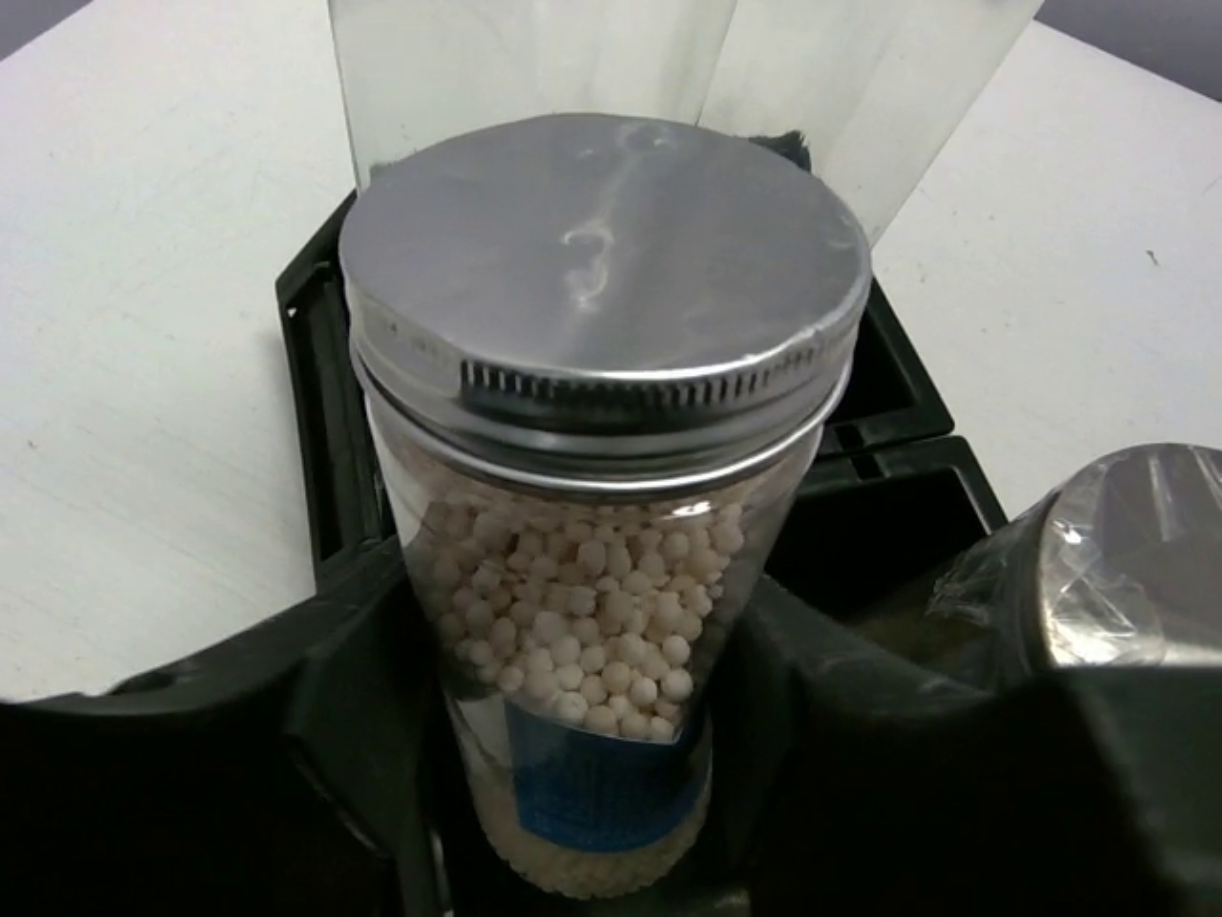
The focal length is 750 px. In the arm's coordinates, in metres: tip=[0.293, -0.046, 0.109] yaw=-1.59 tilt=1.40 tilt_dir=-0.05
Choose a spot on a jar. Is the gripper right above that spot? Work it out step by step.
Jar: at (608, 306)
Where the gripper would land: (569, 550)
Gap right in the image ≈ -0.011 m (measured parallel to the ground, though from here the point appears right of the landing spot)
Gap up in the image ≈ -0.008 m (measured parallel to the ground, though from here the point appears above the landing spot)
Image right, in the arm's axes = (cos(yaw), sin(yaw)) = (cos(-1.59), sin(-1.59)) = (-0.019, -1.000)
Image up, in the arm's axes = (-sin(yaw), cos(yaw)) = (1.000, -0.019)
Move = gap right · image right + gap up · image up = -0.011 · (-0.019, -1.000) + (-0.008) · (1.000, -0.019) = (-0.008, 0.011) m
Goal = tip + move = (0.293, -0.046) + (-0.008, 0.011) = (0.285, -0.035) m
Length of the move = √((-0.008)² + 0.011²) = 0.014 m
Lined up (within 0.02 m)? 0.014 < 0.02, so yes
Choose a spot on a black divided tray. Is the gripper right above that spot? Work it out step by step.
Black divided tray: at (892, 405)
Where the gripper would land: (569, 550)
Gap right in the image ≈ 0.097 m
Gap up in the image ≈ 0.063 m
Image right, in the arm's axes = (cos(yaw), sin(yaw)) = (cos(-1.59), sin(-1.59)) = (-0.019, -1.000)
Image up, in the arm's axes = (-sin(yaw), cos(yaw)) = (1.000, -0.019)
Move = gap right · image right + gap up · image up = 0.097 · (-0.019, -1.000) + 0.063 · (1.000, -0.019) = (0.061, -0.098) m
Goal = tip + move = (0.293, -0.046) + (0.061, -0.098) = (0.354, -0.144) m
Length of the move = √(0.061² + (-0.098)²) = 0.115 m
Lined up (within 0.02 m)? 0.115 ≥ 0.02, so no
